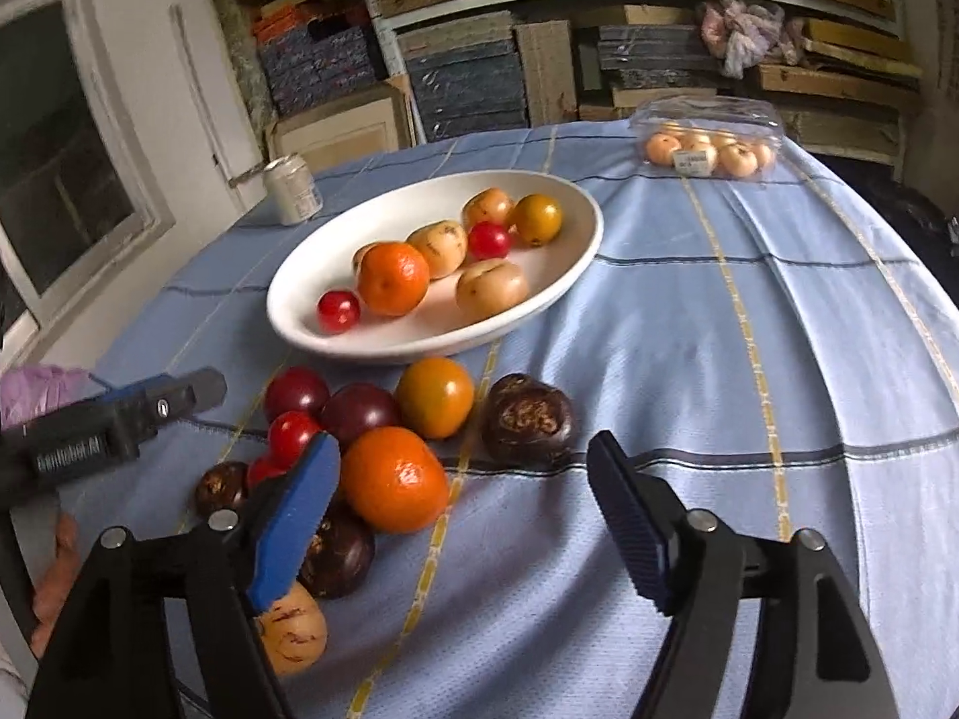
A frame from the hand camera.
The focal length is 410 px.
(1) How much is the width of the dark brown fruit at (x=529, y=422)?
Solution: 1.7 inches.
(2) Compute the norm of the vector from the orange at (x=395, y=483) to the drink can at (x=287, y=176).
Solution: 18.1 inches.
(3) Find the distance between the orange at (x=395, y=483) and the camera.
Solution: 5.8 inches.
(4) Need depth of the drink can from the camera.
Solution: 18.6 inches.
(5) Find which of the white plate and the dark brown fruit at (x=529, y=422) lies farther from the camera.
Solution: The white plate.
